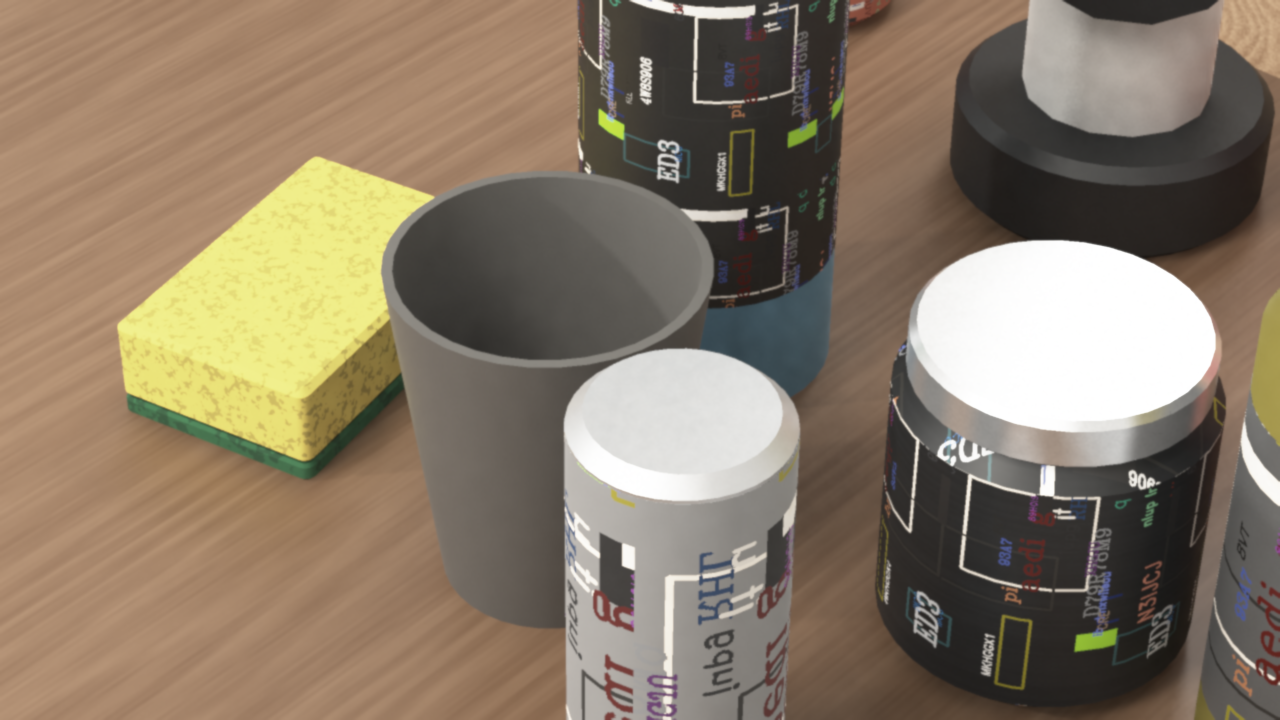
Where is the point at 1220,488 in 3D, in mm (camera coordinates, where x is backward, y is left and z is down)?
(-860, -166, 37)

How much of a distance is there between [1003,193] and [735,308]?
13.0 centimetres

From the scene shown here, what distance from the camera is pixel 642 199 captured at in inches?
31.44

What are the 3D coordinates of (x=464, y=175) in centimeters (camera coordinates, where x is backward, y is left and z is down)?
(-98.1, 5.7, -6.0)

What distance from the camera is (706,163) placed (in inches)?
32.58

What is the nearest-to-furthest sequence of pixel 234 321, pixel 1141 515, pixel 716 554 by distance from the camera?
pixel 716 554 → pixel 1141 515 → pixel 234 321

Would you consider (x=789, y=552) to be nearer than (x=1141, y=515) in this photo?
Yes

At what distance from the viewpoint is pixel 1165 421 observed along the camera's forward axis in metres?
0.734

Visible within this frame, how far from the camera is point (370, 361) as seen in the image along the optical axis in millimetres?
866

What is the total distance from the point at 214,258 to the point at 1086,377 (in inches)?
11.02

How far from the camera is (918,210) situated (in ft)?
3.173

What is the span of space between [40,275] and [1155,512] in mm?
373

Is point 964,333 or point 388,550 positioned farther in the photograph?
point 388,550

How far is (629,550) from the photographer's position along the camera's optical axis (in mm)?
666

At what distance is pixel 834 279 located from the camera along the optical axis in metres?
0.937

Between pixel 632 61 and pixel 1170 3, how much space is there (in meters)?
0.179

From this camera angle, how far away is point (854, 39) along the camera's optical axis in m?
1.049
